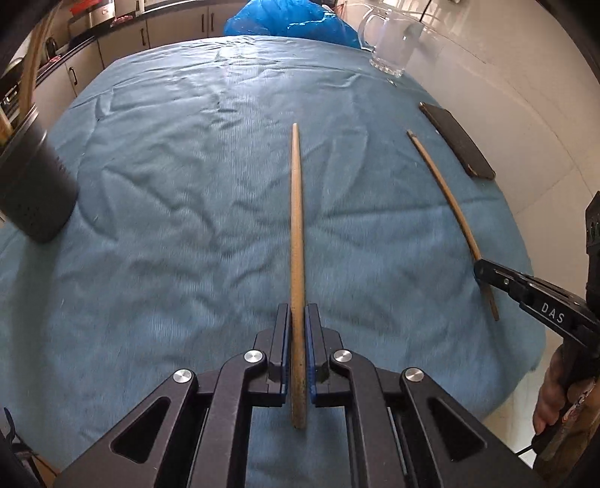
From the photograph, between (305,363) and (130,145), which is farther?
(130,145)

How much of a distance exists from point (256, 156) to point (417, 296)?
16.4cm

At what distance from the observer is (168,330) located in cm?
11.1

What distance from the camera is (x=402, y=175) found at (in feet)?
0.657

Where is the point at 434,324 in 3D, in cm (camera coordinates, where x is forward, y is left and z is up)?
(14.1, -9.9, -5.3)

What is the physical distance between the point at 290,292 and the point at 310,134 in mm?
152

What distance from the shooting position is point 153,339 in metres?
0.106

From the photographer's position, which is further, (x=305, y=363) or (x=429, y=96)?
(x=429, y=96)

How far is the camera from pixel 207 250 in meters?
0.136

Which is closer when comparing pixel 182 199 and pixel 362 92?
pixel 182 199

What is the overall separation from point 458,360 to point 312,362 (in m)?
0.139

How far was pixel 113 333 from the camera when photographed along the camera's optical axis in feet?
0.330

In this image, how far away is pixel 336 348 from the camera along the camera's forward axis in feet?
0.269

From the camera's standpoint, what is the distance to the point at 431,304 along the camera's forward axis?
0.147 meters

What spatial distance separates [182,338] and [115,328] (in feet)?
0.157

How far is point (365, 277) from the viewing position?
14.7 centimetres

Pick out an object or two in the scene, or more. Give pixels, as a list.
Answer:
- blue bag [288, 20]
- glass mug [390, 45]

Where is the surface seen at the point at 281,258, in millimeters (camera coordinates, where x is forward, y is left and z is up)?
(143, 11, -5)
